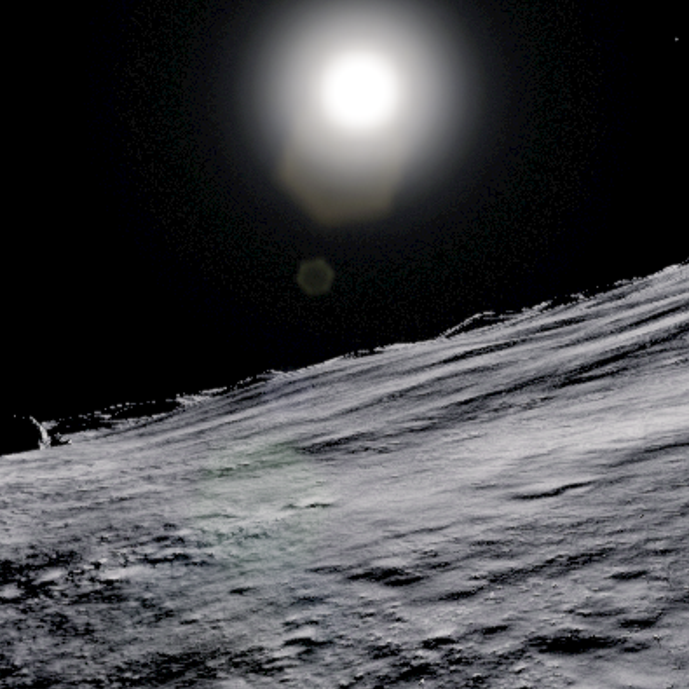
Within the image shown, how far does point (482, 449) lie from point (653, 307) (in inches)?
1716

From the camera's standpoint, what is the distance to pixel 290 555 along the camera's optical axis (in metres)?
14.8

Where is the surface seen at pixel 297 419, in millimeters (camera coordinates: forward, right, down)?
(48011, -4250, 6520)

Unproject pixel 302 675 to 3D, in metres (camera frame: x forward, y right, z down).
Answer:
(8.83, -0.69, 5.17)

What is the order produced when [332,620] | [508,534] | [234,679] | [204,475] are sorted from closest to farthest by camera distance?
[234,679] → [332,620] → [508,534] → [204,475]

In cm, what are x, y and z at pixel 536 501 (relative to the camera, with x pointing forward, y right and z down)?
(1371, 446, 372)

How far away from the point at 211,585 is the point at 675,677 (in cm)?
1062

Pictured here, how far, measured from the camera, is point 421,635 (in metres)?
9.00

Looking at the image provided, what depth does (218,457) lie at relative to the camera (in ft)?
117

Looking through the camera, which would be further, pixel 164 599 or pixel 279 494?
pixel 279 494

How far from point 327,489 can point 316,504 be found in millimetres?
2064

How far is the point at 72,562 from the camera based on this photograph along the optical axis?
19446 mm

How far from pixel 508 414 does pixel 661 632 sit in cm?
2008

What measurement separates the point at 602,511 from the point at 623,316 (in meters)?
52.0

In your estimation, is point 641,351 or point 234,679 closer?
point 234,679

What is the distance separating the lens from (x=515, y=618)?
345 inches

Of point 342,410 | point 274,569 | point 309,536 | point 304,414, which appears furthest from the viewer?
point 304,414

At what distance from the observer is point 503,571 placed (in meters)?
10.5

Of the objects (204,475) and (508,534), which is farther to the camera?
(204,475)

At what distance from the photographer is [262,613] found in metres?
11.6

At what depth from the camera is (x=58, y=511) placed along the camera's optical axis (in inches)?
1138

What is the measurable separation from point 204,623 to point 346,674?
181 inches

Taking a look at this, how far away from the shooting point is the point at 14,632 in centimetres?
1431
